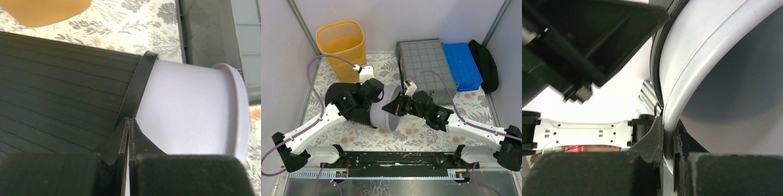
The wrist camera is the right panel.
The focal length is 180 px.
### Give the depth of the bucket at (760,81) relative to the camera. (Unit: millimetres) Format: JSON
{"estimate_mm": 191}

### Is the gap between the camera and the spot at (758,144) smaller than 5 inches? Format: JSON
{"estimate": false}

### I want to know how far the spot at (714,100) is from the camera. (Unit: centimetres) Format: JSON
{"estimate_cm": 18.6}

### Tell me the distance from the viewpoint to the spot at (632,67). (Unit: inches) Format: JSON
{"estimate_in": 27.8}

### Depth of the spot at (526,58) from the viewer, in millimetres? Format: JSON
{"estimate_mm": 106}

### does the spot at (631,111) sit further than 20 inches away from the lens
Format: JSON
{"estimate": true}

